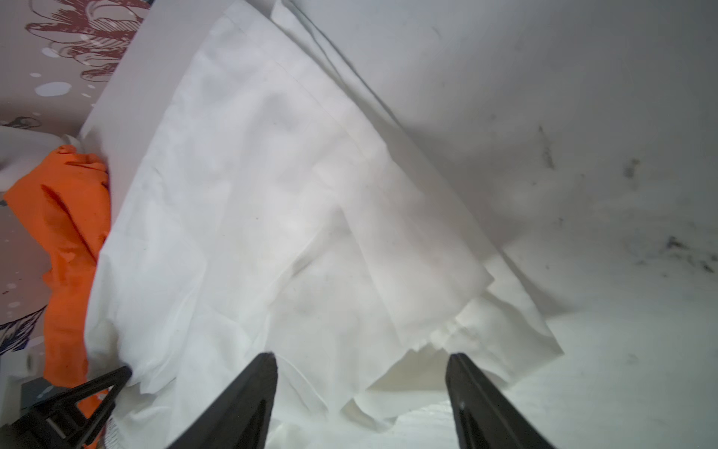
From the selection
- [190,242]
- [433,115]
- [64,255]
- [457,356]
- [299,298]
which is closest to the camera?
[457,356]

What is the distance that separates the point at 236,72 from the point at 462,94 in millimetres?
225

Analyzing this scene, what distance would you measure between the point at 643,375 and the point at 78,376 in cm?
61.0

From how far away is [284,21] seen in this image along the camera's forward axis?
0.219 m

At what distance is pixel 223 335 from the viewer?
0.834 feet

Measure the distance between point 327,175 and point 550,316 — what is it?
0.160 metres

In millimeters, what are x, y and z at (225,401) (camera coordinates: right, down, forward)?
(-37, 46, 69)

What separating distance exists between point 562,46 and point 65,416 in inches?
20.85

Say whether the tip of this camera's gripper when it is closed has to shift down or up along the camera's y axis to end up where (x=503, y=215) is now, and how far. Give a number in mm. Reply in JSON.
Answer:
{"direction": "up", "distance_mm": 55}

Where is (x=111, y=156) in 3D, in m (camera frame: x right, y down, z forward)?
(-0.434, -0.108, 0.441)

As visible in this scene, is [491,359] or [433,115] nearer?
[491,359]

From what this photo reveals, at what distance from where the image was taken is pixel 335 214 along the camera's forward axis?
18.5cm

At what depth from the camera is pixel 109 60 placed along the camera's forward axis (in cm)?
43.0

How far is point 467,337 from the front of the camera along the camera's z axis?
144mm

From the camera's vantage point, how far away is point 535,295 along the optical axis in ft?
0.437

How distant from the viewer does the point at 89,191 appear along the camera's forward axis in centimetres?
41.3

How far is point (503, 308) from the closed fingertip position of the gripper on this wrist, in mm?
90

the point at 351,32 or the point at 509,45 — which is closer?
the point at 509,45

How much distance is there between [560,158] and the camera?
12.8 cm

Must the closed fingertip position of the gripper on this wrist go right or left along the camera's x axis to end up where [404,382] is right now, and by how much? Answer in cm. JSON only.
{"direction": "right", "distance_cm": 2.8}

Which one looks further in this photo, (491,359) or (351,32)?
(351,32)

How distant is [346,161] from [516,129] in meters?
0.107

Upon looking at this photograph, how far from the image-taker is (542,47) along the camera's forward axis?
131mm

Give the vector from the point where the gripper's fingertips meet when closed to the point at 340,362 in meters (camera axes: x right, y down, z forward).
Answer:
(-0.013, 0.035, 0.070)

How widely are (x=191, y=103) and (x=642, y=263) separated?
1.334ft

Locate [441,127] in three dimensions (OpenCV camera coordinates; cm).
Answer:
(5.2, -5.5, 15.6)

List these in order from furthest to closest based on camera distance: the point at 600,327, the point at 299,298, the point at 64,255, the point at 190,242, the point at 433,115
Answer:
1. the point at 64,255
2. the point at 190,242
3. the point at 299,298
4. the point at 433,115
5. the point at 600,327
